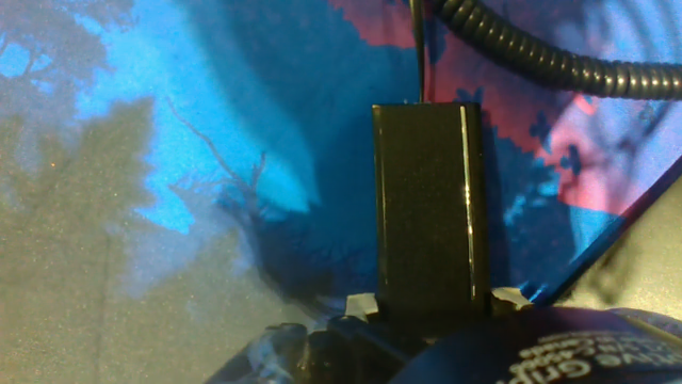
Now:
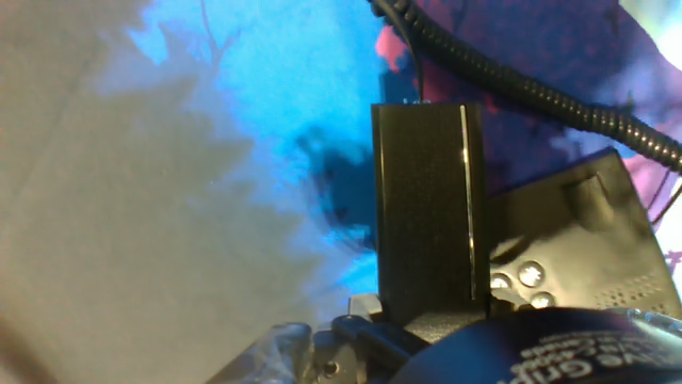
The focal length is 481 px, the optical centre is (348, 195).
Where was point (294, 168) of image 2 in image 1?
hidden
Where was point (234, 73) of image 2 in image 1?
[282, 192]
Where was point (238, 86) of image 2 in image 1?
[290, 206]
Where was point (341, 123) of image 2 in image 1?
hidden
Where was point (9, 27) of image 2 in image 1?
[13, 236]
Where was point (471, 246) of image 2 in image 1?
moved
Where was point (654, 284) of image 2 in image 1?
out of view
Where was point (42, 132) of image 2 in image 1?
[90, 337]
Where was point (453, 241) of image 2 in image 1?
moved
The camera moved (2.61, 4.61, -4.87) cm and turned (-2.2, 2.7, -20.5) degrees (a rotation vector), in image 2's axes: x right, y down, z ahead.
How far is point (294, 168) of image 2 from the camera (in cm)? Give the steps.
In image 1: hidden, so can't triangulate
Estimated depth ~ 28.2 cm
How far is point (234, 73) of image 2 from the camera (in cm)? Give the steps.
In image 1: (282, 192)
Lens distortion: small
Without the rotation = (282, 192) rotated by (2.2, -2.7, 20.5) degrees = (268, 147)
Disparity in y = 147 - 73 = 74 px
Pixels from centre = 147 - 195 = -48 px
Depth = (focal length * move down - pixels from centre * move ahead) / disparity = (481 * 4.61 - (-48) * (-4.87)) / 74 = (2217.41 - 233.76) / 74 = 1983.65 / 74 = 26.8 cm
